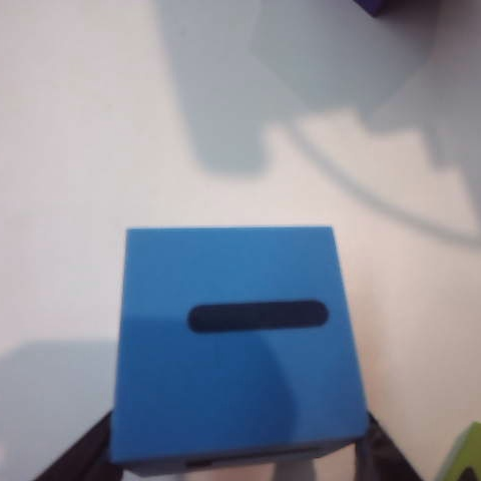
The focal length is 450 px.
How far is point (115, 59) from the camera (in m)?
0.171
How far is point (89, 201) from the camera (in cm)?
15.9
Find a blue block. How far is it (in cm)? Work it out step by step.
Pixel: (239, 366)
Opposite edges: (119, 352), (353, 349)
Span in the image = √((353 - 119)² + (352 - 349)²) = 234 px
Actual span ≈ 4.9 cm
Distance from the camera = focal length · actual span / span in the image = 450 · 4.9 / 234 = 9.4 cm
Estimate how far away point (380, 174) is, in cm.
17.1
